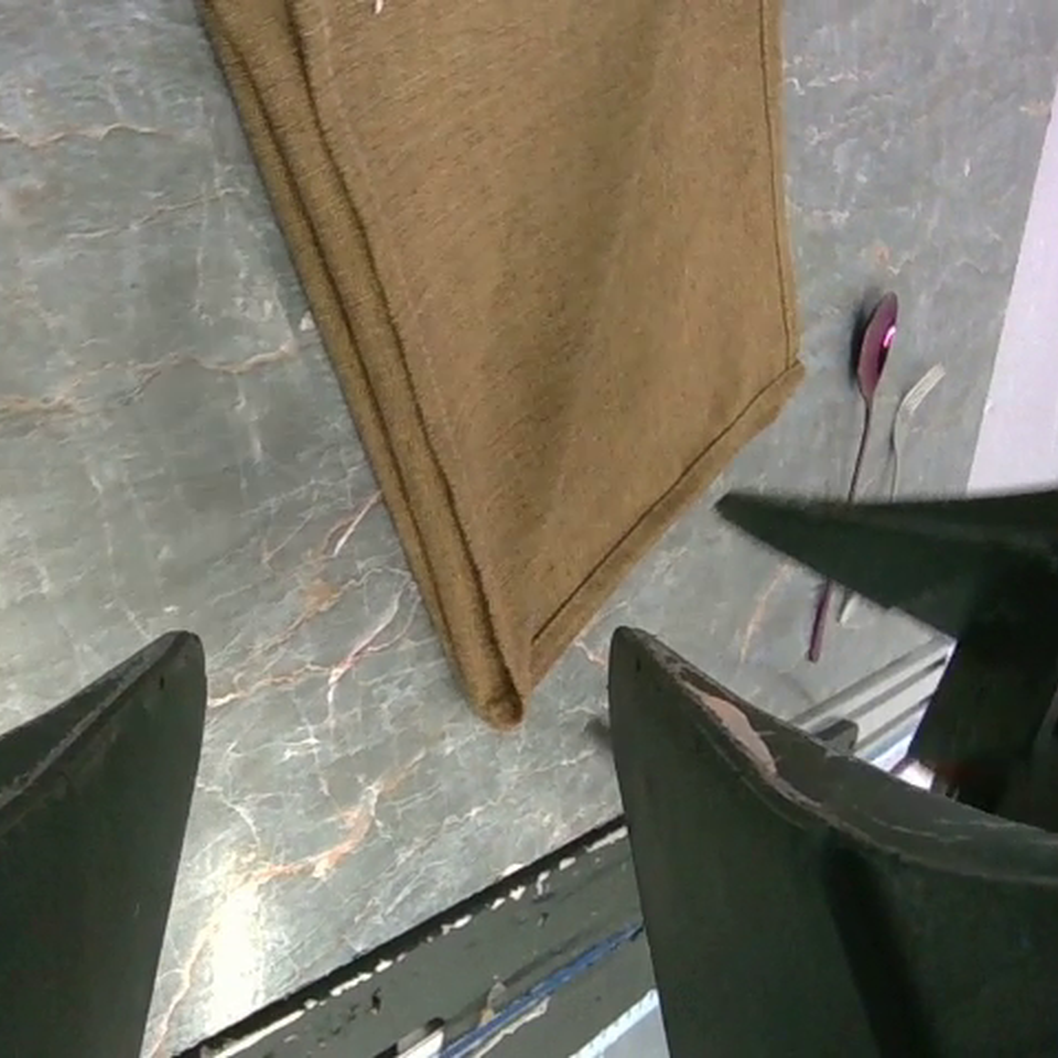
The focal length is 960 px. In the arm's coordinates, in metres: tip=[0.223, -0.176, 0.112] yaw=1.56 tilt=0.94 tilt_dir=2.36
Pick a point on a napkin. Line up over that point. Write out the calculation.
Napkin: at (567, 265)
Where the gripper would land: (94, 528)
Gap right in the image ≈ 0.171 m
Gap up in the image ≈ 0.059 m
Image right, in the arm's axes = (cos(yaw), sin(yaw)) = (cos(1.56), sin(1.56)) = (0.011, 1.000)
Image up, in the arm's axes = (-sin(yaw), cos(yaw)) = (-1.000, 0.011)
Move = gap right × image right + gap up × image up = 0.171 × (0.011, 1.000) + 0.059 × (-1.000, 0.011) = (-0.057, 0.172) m
New position = tip + move = (0.223, -0.176) + (-0.057, 0.172) = (0.166, -0.004) m
Distance to move = √((-0.057)² + 0.172²) = 0.181 m
Lined up before moving (within 0.02 m)? 0.181 ≥ 0.02, so no
